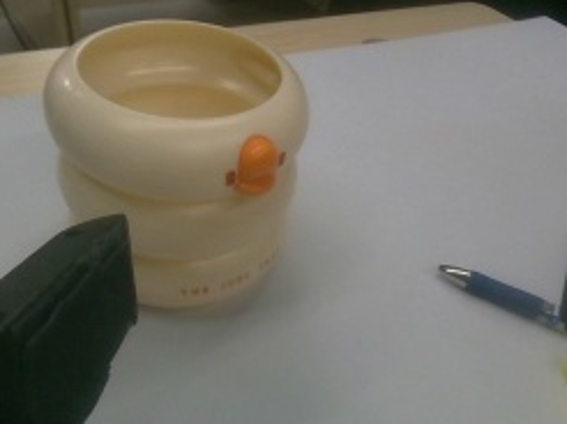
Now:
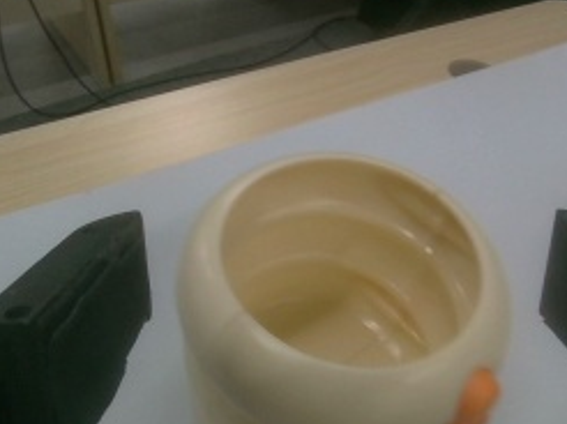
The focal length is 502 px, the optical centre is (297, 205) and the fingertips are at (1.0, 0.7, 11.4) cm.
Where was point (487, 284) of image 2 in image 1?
[281, 89]
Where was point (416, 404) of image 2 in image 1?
[204, 152]
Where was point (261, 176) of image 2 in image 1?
[116, 29]
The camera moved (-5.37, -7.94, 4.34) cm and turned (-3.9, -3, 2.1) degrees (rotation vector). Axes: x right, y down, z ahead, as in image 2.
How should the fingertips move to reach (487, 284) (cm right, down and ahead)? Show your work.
Match in image 1: (281, 89)
Lens distortion: small
With the camera's turn undone = (281, 89) rotated by (3.9, 3, -2.1) degrees = (302, 53)
Shift in y = 53 − 284 = -231 px
Pixels from centre = 53 − 205 = -152 px
Depth = (focal length × move down − pixels from centre × move ahead) / shift = (502 × (-7.94) − (-152) × 4.34) / (-231) = (-3985.88 − (-659.68)) / (-231) = -3326.2 / (-231) = 14.4 cm
Right of the camera = (x − centre x) × depth / focal length = (487 − 297) × 14.4 / 502 = 5.5 cm
Down from the camera = (y − centre y) × depth / focal length = (284 − 205) × 14.4 / 502 = 2.3 cm
From the fingertips = (right, down, depth) − fingertips = (5.5, 2.3, 14.4) − (1.0, 0.7, 11.4) = (4.5, 1.6, 3.0) cm
Between the fingers? no
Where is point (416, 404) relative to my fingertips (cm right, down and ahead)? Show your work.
Match in image 1: (204, 152)
Lens distortion: small
With the camera's turn undone = (204, 152) rotated by (3.9, 3, -2.1) degrees = (228, 121)
Shift in y = 121 − 404 = -283 px
Pixels from centre = 121 − 205 = -84 px
Depth = (focal length × move down − pixels from centre × move ahead) / shift = (502 × (-7.94) − (-84) × 4.34) / (-283) = (-3985.88 − (-364.56)) / (-283) = -3621.32 / (-283) = 12.8 cm
Right of the camera = (x − centre x) × depth / focal length = (416 − 297) × 12.8 / 502 = 3.0 cm
Down from the camera = (y − centre y) × depth / focal length = (404 − 205) × 12.8 / 502 = 5.1 cm
From the fingertips = (right, down, depth) − fingertips = (3.0, 5.1, 12.8) − (1.0, 0.7, 11.4) = (2.0, 4.4, 1.4) cm
Between the fingers? no
